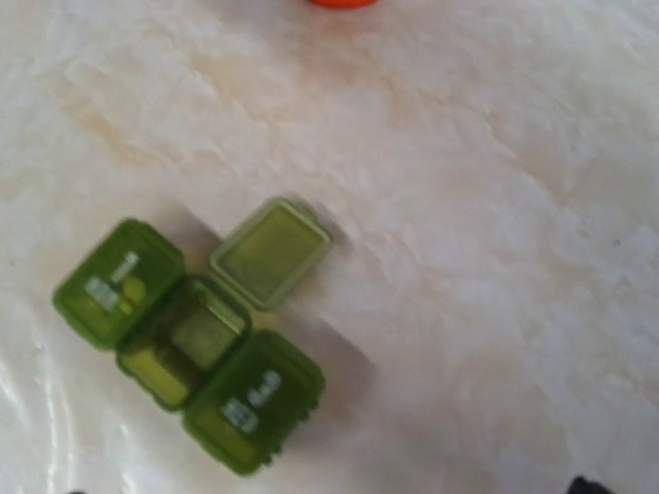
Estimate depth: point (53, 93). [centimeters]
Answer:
~21.1 centimeters
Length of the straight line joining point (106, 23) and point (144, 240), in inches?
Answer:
~4.9 inches
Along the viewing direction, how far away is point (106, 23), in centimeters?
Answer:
~22.5 centimeters
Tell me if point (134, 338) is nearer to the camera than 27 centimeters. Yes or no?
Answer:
yes
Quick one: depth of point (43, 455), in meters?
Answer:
~0.165 meters
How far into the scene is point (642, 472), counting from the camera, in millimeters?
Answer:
~177 millimeters
